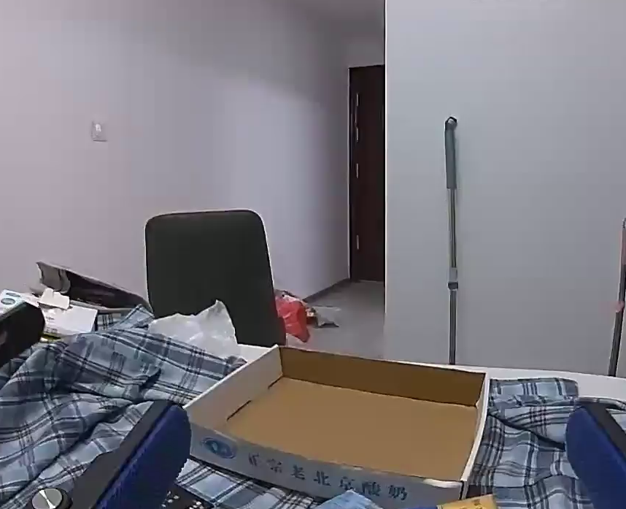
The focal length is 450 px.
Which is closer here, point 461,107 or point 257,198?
point 461,107

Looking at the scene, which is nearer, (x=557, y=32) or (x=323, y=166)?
(x=557, y=32)

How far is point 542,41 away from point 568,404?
4.310ft

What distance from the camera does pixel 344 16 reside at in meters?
3.573

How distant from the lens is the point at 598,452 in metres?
0.080

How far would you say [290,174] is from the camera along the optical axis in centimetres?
347.2

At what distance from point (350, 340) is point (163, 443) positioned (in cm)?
286.1

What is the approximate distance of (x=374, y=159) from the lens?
14.090 ft

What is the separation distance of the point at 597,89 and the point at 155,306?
5.004 feet

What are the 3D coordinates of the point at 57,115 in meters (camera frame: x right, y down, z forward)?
(-1.107, -0.591, 1.628)

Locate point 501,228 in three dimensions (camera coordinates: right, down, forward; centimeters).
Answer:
(61.2, -8.8, 137.3)

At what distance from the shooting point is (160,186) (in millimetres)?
2252

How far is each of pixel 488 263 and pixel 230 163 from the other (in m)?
1.868

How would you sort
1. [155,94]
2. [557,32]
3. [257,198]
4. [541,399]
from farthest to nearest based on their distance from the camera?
[257,198] → [155,94] → [557,32] → [541,399]

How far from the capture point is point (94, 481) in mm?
76

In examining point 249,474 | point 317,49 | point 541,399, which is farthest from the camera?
point 317,49

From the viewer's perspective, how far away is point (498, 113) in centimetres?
133.0

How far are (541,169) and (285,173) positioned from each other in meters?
2.336

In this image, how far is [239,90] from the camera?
9.157ft

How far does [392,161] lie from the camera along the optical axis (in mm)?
1519

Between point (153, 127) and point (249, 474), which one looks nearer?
point (249, 474)

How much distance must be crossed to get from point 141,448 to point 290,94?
3.542 m

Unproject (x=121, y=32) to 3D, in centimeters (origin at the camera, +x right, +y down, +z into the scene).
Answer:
(-96.7, -107.8, 186.5)
